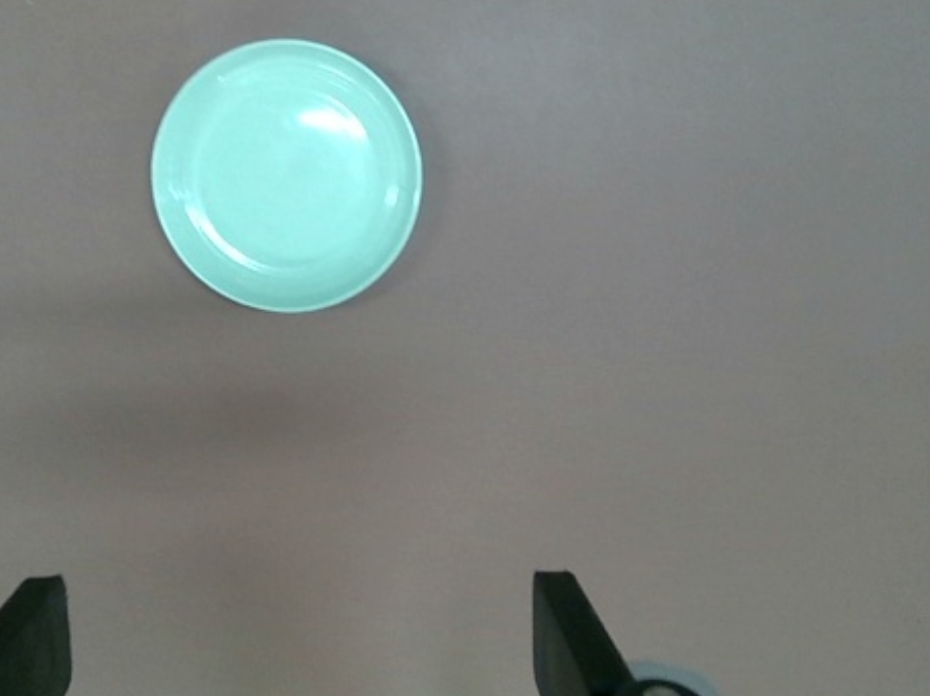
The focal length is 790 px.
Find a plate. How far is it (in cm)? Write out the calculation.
Position in the image: (287, 153)
Edges: (285, 39), (285, 312)
Size in the image = 312 - 39 = 273 px
True size ≈ 19.9 cm
Distance from the camera = focal length * true size / size in the image = 790 * 19.9 / 273 = 57.6 cm
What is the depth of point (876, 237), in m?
0.597
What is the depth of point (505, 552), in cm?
65.1
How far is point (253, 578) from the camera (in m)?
0.661
